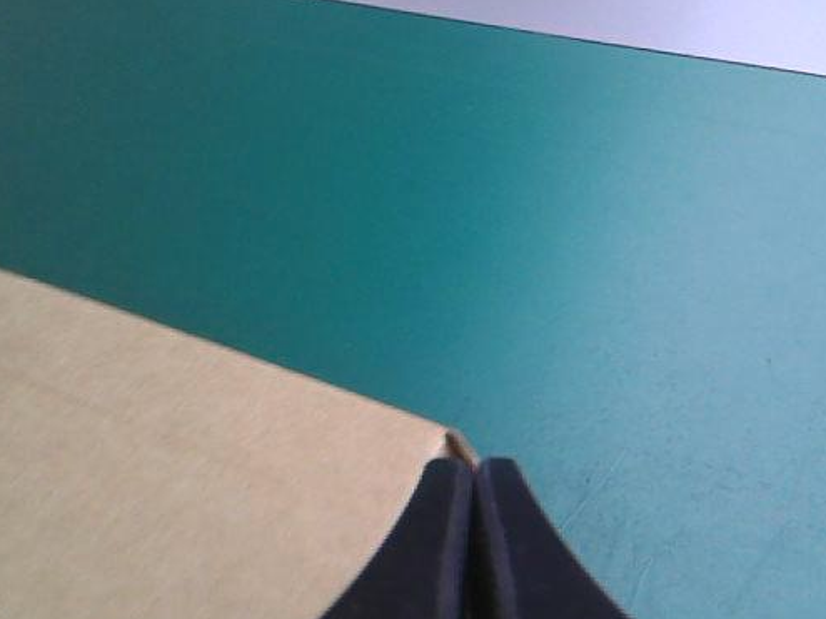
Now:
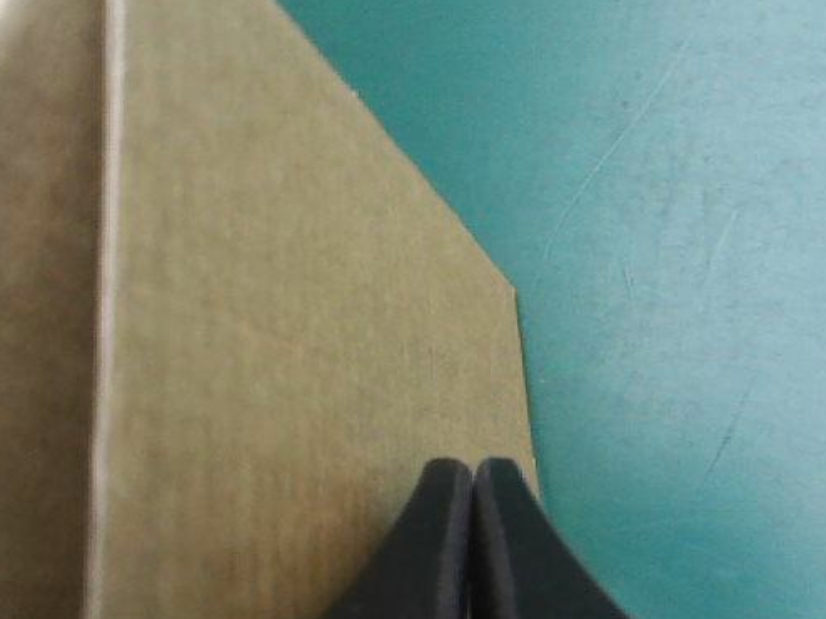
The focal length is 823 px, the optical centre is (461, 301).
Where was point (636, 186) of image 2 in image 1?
[592, 535]
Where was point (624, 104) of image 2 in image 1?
[587, 483]
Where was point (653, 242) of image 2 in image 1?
[602, 574]
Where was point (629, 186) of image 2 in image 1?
[588, 535]
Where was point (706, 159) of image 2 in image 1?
[635, 524]
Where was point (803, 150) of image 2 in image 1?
[690, 527]
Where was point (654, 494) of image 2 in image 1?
out of view
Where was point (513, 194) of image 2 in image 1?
hidden
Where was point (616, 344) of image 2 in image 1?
out of view
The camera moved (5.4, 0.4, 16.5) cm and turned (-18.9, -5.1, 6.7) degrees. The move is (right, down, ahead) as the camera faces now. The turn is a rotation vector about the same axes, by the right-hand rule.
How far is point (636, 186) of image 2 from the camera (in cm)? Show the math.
In image 1: (592, 535)
Lens distortion: small
With the camera's turn undone = (592, 535) rotated by (18.9, 5.1, -6.7) degrees = (673, 239)
Shift in y = 239 − 186 = 53 px
Pixels from centre = 239 − 301 = -62 px
Depth = (focal length × move down − pixels from centre × move ahead) ÷ shift = (823 × 0.4 − (-62) × 16.5) ÷ 53 = (329.2 − (-1023)) ÷ 53 = 1352.2 ÷ 53 = 25.5 cm
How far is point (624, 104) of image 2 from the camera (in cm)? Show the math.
In image 1: (587, 483)
Lens distortion: small
With the camera's turn undone = (587, 483) rotated by (18.9, 5.1, -6.7) degrees = (666, 189)
Shift in y = 189 − 104 = 85 px
Pixels from centre = 189 − 301 = -112 px
Depth = (focal length × move down − pixels from centre × move ahead) ÷ shift = (823 × 0.4 − (-112) × 16.5) ÷ 85 = (329.2 − (-1848)) ÷ 85 = 2177.2 ÷ 85 = 25.6 cm
